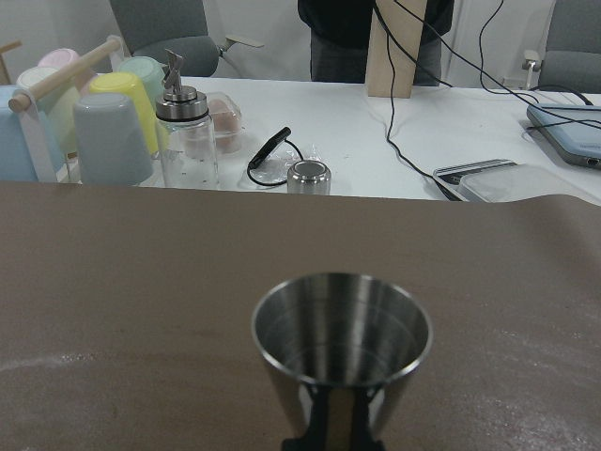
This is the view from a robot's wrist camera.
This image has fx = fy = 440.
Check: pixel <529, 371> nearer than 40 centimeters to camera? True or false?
True.

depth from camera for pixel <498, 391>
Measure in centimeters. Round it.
Its depth is about 24 centimeters.

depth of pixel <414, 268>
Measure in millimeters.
It's about 328 millimeters away.

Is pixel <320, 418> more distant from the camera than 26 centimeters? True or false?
False.

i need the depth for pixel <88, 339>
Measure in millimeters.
Its depth is about 266 millimeters.

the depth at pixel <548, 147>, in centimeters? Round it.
Looks like 76 centimeters.

